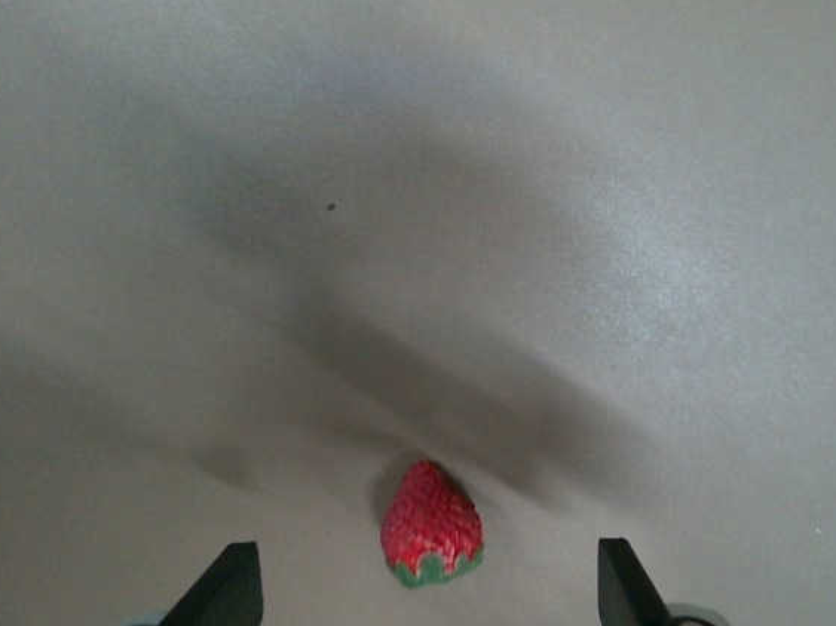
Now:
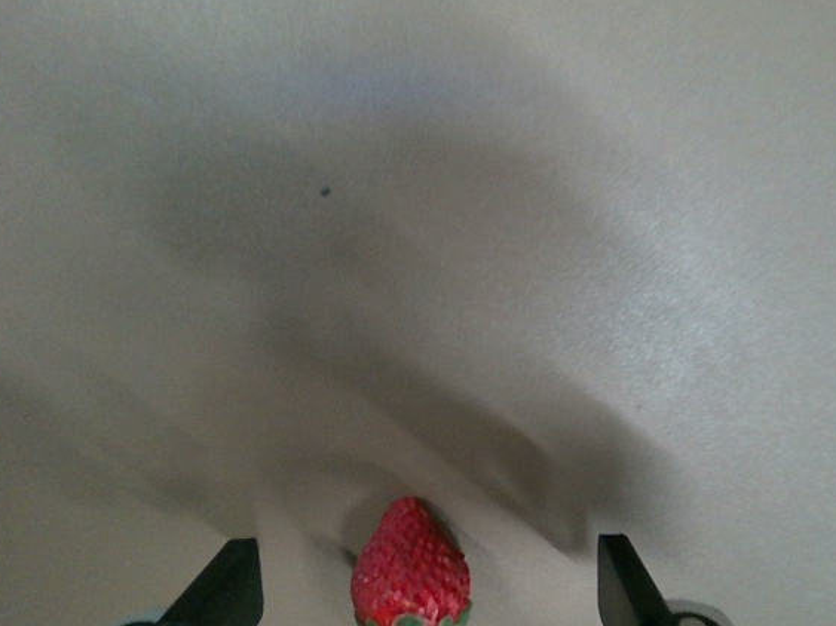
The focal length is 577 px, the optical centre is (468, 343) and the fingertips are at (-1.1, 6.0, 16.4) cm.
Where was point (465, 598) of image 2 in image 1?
[477, 540]
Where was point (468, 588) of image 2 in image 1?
[480, 531]
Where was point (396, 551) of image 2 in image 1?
[416, 504]
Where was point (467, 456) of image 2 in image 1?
[470, 425]
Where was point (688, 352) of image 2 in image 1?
[651, 316]
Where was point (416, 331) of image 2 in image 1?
[417, 318]
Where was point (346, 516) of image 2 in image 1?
[371, 480]
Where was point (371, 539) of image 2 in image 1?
[395, 496]
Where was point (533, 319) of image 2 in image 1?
[516, 299]
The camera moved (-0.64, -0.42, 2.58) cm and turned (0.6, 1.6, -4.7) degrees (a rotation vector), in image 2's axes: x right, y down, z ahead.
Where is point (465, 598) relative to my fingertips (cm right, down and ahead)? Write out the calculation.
Same point in image 1: (477, 540)
Lens distortion: small
With the camera's turn undone = (477, 540) rotated by (-0.6, -1.6, 4.7) degrees = (444, 546)
Parallax in y = 546 - 598 = -52 px
Pixels from centre = 546 - 343 = 203 px
Depth = (focal length · move down - pixels from centre · move ahead) / parallax = (577 · (-0.42) - 203 · 2.58) / (-52) = (-242.34 - 523.74) / (-52) = -766.08 / (-52) = 14.7 cm
Right of the camera = (x - centre x) · depth / focal length = (465 - 468) · 14.7 / 577 = -0.1 cm
Down from the camera = (y - centre y) · depth / focal length = (598 - 343) · 14.7 / 577 = 6.5 cm
Offset = (right, down, depth) - fingertips = (-0.1, 6.5, 14.7) - (-1.1, 6.0, 16.4) = (1.0, 0.5, -1.7) cm
Would the fingertips close on that exact spot? yes
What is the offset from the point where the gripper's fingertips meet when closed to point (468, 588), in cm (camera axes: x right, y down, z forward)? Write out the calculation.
Same point in image 1: (480, 531)
Lens distortion: small
With the camera's turn undone = (480, 531) rotated by (-0.6, -1.6, 4.7) degrees = (448, 537)
Parallax in y = 537 - 588 = -51 px
Pixels from centre = 537 - 343 = 194 px
Depth = (focal length · move down - pixels from centre · move ahead) / parallax = (577 · (-0.42) - 194 · 2.58) / (-51) = (-242.34 - 500.52) / (-51) = -742.86 / (-51) = 14.6 cm
Right of the camera = (x - centre x) · depth / focal length = (468 - 468) · 14.6 / 577 = 0.0 cm
Down from the camera = (y - centre y) · depth / focal length = (588 - 343) · 14.6 / 577 = 6.2 cm
Offset = (right, down, depth) - fingertips = (0.0, 6.2, 14.6) - (-1.1, 6.0, 16.4) = (1.1, 0.2, -1.8) cm
Would the fingertips close on that exact spot? yes
